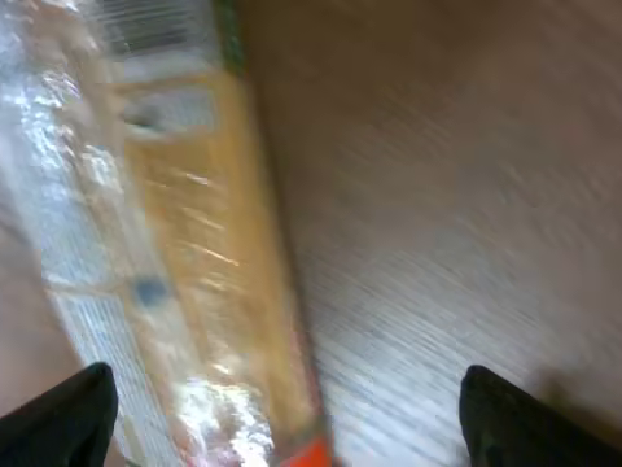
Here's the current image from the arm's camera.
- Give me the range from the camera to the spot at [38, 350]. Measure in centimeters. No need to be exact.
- 18 cm
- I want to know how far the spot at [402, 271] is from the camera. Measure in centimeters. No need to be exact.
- 16 cm
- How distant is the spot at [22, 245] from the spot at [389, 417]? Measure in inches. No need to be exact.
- 7 in
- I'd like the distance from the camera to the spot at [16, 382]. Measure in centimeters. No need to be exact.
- 19 cm
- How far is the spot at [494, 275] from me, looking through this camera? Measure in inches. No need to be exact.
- 6 in
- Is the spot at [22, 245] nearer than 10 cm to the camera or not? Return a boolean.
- False
